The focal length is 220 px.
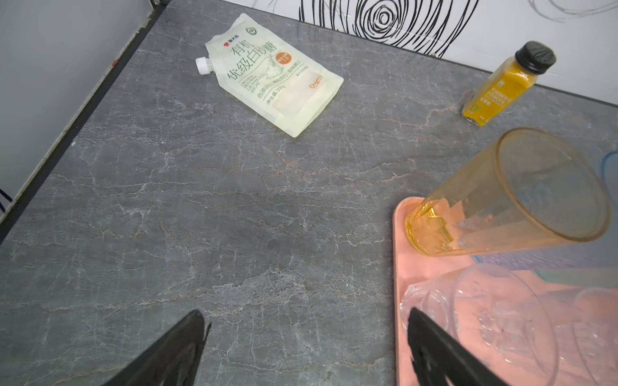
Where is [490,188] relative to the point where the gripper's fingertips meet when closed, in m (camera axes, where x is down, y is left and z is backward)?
(-0.056, -0.129, -0.057)

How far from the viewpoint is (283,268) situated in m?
0.24

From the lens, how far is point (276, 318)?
223 millimetres

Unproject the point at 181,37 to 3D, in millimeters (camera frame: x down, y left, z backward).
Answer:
(-239, 203, -349)

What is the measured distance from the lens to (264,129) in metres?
0.30

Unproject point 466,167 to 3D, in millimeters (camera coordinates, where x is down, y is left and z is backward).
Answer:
(-22, -134, -181)

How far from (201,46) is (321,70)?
19.5cm

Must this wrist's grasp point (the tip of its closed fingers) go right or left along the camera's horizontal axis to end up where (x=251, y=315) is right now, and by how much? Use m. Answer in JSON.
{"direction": "left", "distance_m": 0.056}

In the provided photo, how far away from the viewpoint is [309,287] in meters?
0.24

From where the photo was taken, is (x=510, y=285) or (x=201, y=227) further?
(x=201, y=227)

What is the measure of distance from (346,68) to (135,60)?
328mm

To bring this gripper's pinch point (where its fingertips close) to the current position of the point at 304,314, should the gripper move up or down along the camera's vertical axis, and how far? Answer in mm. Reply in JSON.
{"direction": "down", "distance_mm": 65}

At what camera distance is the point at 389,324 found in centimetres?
23.5

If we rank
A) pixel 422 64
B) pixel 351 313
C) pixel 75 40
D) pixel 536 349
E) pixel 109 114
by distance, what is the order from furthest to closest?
pixel 422 64, pixel 75 40, pixel 109 114, pixel 351 313, pixel 536 349

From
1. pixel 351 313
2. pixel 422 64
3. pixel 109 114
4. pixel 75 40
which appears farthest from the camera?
pixel 422 64

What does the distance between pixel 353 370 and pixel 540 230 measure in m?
0.19

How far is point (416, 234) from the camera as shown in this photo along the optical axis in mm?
250

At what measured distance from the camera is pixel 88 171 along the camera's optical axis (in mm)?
252

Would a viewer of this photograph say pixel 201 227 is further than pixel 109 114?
No

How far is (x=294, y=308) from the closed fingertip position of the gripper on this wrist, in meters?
0.15

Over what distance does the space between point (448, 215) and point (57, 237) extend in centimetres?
38.8

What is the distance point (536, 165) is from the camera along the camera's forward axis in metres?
0.18

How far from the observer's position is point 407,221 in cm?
27.3

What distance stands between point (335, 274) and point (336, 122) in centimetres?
20.6

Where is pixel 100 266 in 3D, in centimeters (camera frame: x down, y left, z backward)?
(6.7, 21.0, -21.9)

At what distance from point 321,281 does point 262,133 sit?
198 mm

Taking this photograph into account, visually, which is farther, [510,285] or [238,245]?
[238,245]
